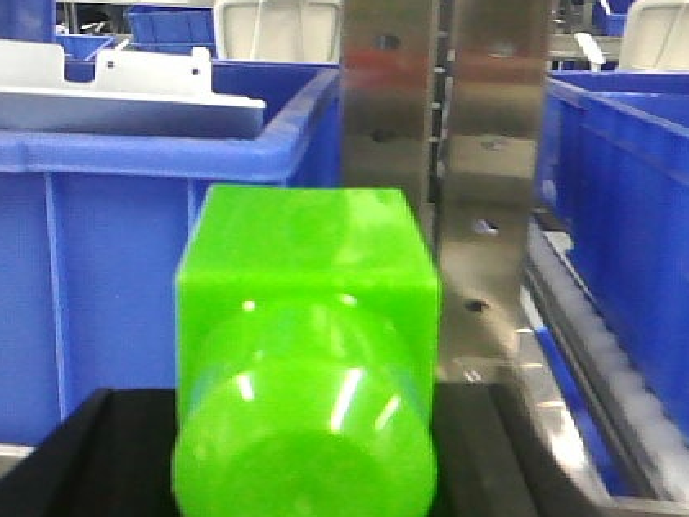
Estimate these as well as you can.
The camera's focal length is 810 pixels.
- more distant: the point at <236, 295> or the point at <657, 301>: point at <657, 301>
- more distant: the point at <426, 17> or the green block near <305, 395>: point at <426, 17>
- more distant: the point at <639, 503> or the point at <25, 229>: point at <639, 503>
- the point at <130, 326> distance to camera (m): 0.383
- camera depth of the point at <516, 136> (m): 0.438
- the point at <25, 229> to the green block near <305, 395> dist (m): 0.308
